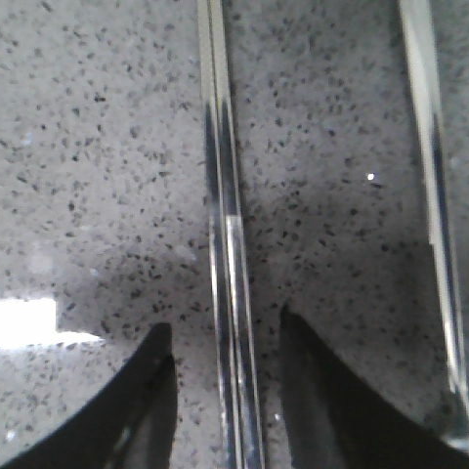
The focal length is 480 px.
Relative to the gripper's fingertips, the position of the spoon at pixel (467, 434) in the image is lower.
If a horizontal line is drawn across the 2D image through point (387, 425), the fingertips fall above it.
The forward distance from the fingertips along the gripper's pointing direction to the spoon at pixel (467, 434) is 2.0 centimetres.
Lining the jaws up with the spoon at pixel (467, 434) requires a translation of 7.3 centimetres right and 4.2 centimetres down.
